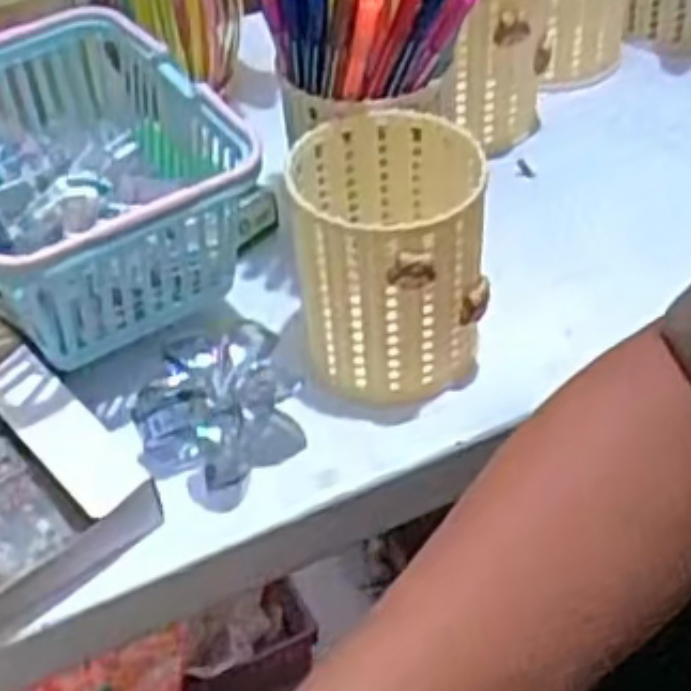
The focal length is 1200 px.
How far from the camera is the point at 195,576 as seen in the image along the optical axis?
0.491 meters

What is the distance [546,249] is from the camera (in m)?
0.604

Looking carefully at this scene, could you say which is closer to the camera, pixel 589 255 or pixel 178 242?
pixel 178 242

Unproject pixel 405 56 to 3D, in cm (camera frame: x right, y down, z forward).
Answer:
(2.6, -12.6, 52.7)

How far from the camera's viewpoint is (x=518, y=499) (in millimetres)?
406

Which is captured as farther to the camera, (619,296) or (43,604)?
(619,296)

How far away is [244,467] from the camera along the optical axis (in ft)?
1.688

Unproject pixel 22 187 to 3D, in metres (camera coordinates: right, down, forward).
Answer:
(-0.151, -0.074, 0.560)

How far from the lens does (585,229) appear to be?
61.8cm

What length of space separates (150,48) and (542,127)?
0.237 meters

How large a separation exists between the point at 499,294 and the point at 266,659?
0.452 metres

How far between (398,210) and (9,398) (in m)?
0.196

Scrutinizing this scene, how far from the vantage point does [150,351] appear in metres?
0.551

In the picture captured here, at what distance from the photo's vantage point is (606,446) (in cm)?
41.9

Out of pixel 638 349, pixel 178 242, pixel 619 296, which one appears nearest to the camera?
pixel 638 349

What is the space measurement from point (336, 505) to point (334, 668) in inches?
5.94

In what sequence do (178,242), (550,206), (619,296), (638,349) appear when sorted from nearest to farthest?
(638,349), (178,242), (619,296), (550,206)

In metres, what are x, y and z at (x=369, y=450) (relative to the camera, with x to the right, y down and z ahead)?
(0.010, 0.045, 0.519)

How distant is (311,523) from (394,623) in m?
0.137

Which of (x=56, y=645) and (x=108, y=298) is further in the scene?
(x=108, y=298)

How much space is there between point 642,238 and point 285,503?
240mm

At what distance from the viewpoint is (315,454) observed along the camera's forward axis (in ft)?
1.701

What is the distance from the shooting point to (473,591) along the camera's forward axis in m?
0.380
